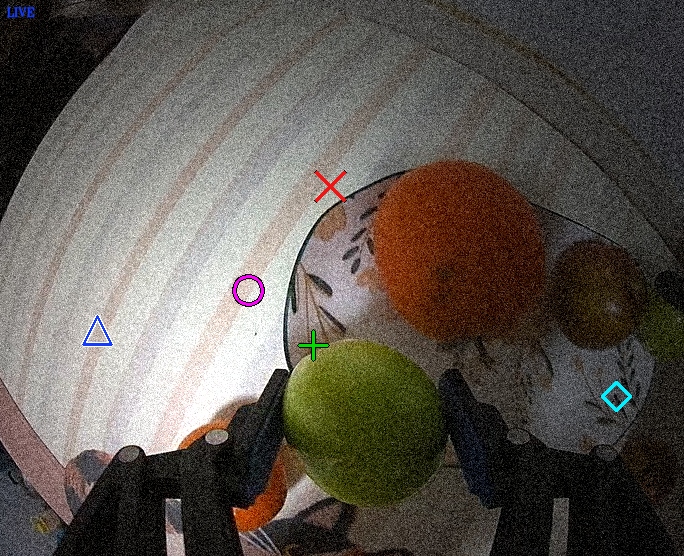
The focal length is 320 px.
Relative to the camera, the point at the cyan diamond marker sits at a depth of 15.9 centimetres.
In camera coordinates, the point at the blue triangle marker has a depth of 17.1 centimetres.
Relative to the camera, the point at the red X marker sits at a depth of 18.6 centimetres.
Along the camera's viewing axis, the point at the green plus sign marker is 15.4 centimetres out.
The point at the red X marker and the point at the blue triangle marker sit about 18.8 centimetres from each other.
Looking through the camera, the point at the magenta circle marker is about 17.7 centimetres away.
